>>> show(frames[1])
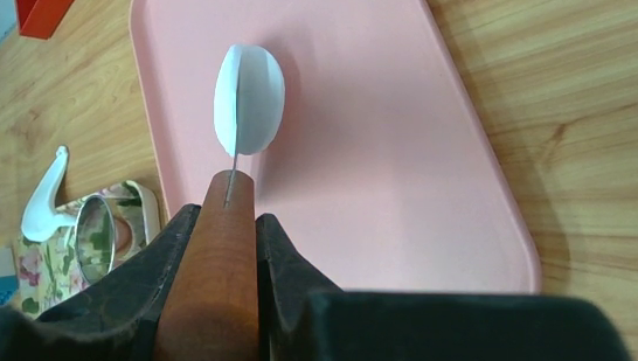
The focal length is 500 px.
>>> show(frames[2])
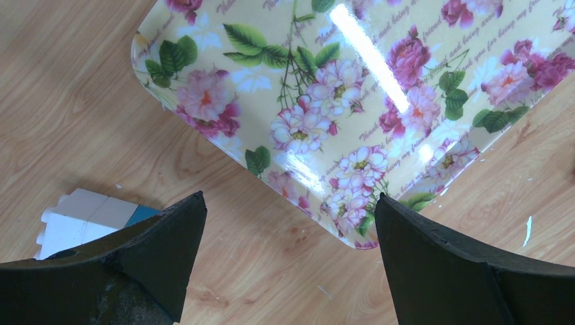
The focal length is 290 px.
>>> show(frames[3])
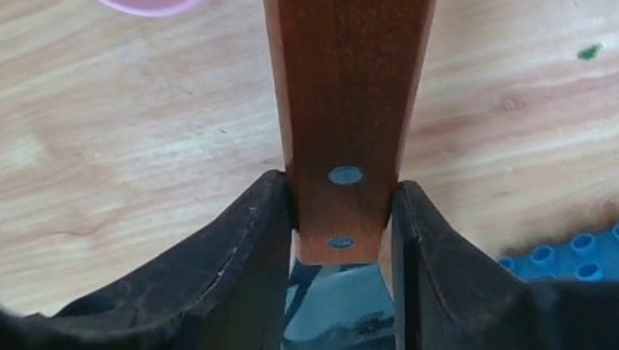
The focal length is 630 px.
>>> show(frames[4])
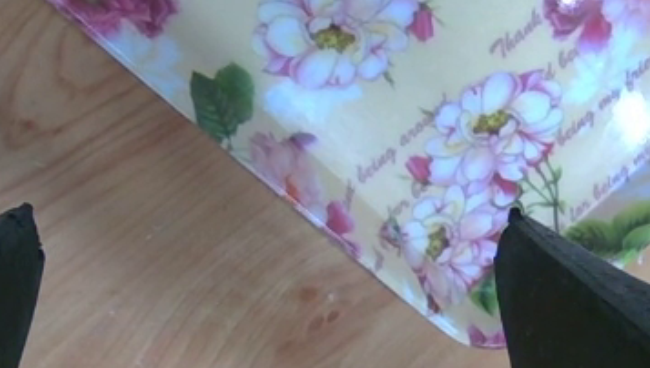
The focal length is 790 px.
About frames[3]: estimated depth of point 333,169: 0.122 m
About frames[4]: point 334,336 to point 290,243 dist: 0.036 m
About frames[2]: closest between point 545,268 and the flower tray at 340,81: point 545,268
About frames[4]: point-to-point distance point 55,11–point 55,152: 0.036 m
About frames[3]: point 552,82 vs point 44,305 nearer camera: point 552,82
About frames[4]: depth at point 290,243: 0.224 m
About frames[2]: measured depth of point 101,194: 0.194 m
